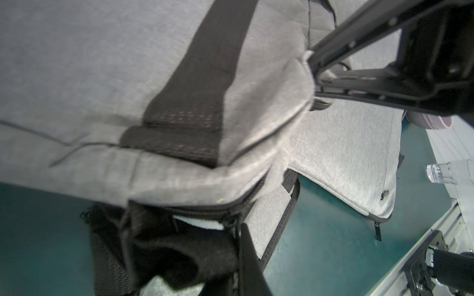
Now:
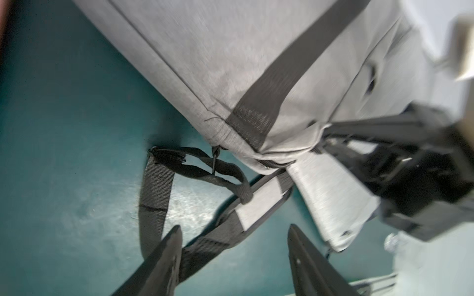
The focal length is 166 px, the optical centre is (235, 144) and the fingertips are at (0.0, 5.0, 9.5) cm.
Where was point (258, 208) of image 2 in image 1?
[267, 222]
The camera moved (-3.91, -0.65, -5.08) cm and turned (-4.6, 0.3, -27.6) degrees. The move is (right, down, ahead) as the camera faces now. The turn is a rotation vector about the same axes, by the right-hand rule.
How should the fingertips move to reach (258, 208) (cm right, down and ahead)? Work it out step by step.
Match in image 1: (267, 222)
Lens distortion: small, but non-square pixels can throw off triangulation
Depth by eye ≈ 27.0 cm
Right of the camera ≈ 3.8 cm
Down from the camera ≈ 9.8 cm
Offset = (right, down, depth) - fingertips = (3.8, 9.8, 27.0) - (0.0, 5.0, 9.5) = (3.8, 4.8, 17.5) cm
Between the fingers? no
